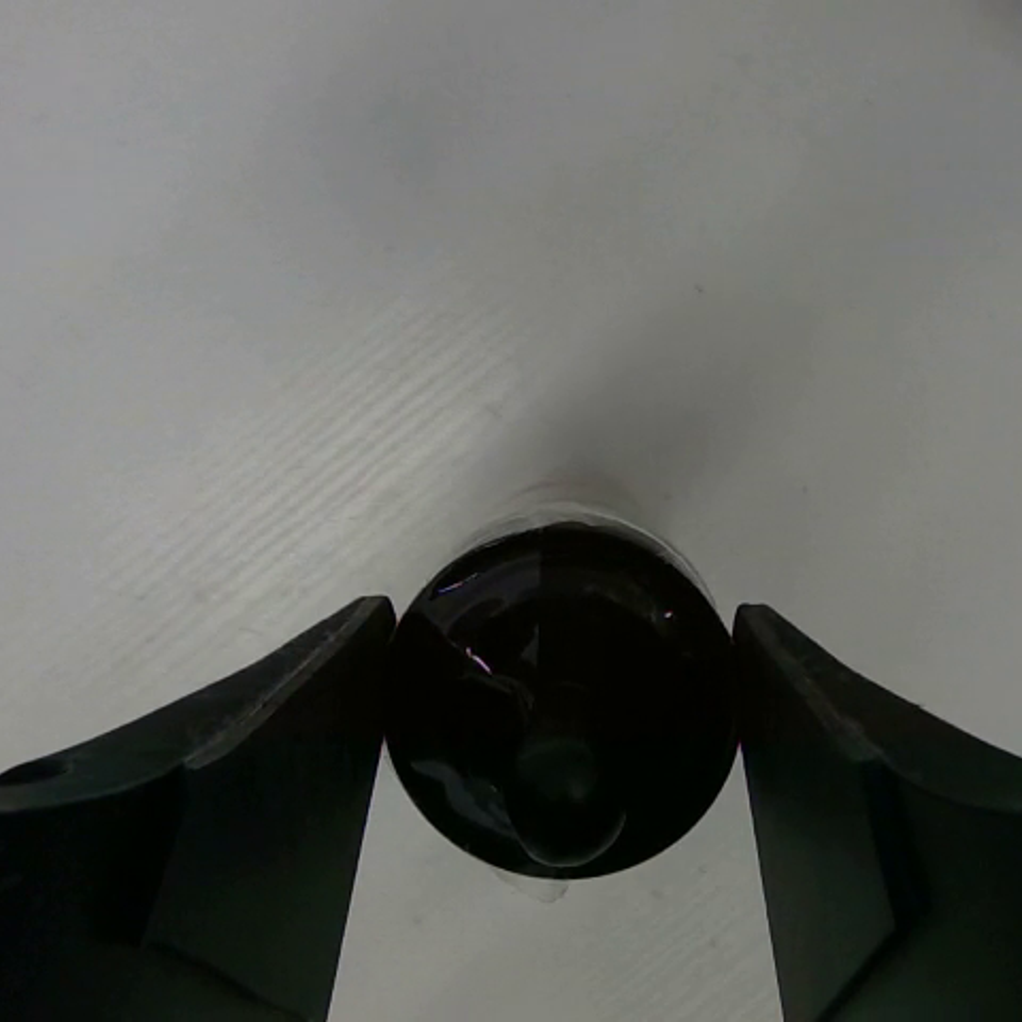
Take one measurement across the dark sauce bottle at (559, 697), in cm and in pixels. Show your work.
Physical span ≈ 5.7 cm
Edges: (386, 703), (733, 692)
Span in the image = sqrt((733 - 386)^2 + (703 - 692)^2) = 347 px
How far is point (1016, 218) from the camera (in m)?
0.26
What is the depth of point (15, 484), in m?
0.23
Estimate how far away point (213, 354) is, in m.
0.24
